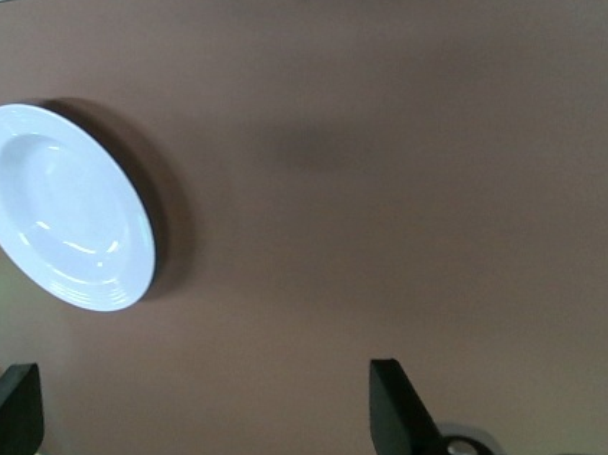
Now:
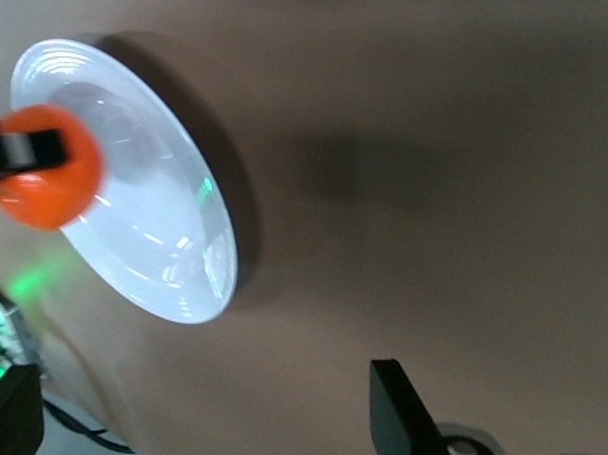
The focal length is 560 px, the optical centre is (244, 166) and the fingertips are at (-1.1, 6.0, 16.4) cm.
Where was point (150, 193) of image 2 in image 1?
[81, 213]
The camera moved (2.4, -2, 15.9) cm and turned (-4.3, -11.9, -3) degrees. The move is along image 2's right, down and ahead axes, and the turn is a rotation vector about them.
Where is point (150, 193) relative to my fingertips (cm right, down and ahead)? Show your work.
In image 1: (81, 213)
Lens distortion: small
Without the rotation = (81, 213) rotated by (4.3, 11.9, 3) degrees = (201, 165)
Disparity in x = 201 - 150 = 51 px
Pixels from centre = 201 - 244 = -43 px
Depth = (focal length * move right - pixels from centre * move ahead) / disparity = (560 * 2.4 - (-43) * 15.9) / 51 = (1344 - (-683.7)) / 51 = 2027.7 / 51 = 39.8 cm
Right of the camera = (x - centre x) * depth / focal length = (150 - 244) * 39.8 / 560 = -6.7 cm
Down from the camera = (y - centre y) * depth / focal length = (193 - 166) * 39.8 / 560 = 1.9 cm
Offset = (right, down, depth) - fingertips = (-6.7, 1.9, 39.8) - (-1.1, 6.0, 16.4) = (-5.6, -4.1, 23.4) cm
Would closing now pinch that exact spot? no
